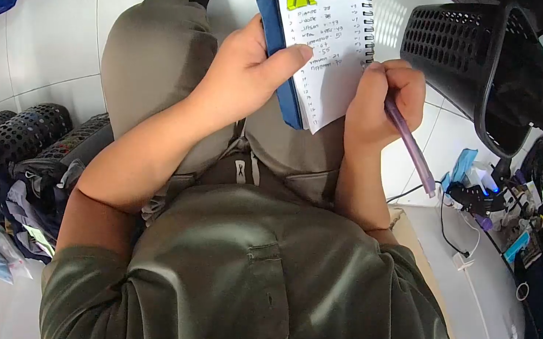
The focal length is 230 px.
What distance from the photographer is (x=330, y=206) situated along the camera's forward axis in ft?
1.08

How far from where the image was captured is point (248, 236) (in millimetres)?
193

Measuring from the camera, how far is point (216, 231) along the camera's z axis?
0.18 meters

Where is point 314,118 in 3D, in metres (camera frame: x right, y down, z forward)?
(0.042, -0.049, 0.209)

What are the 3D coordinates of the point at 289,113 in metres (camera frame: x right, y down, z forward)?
(0.018, -0.052, 0.209)

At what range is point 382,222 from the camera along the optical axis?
11.57 inches

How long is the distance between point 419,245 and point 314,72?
911 millimetres

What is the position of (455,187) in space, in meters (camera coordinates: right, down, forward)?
(0.909, 0.076, 0.837)

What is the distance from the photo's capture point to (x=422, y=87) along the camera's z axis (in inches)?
5.66

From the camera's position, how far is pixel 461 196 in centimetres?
82.8

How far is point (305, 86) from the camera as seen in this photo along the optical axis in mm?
188

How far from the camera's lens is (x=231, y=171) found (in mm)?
290

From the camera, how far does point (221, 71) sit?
159 millimetres
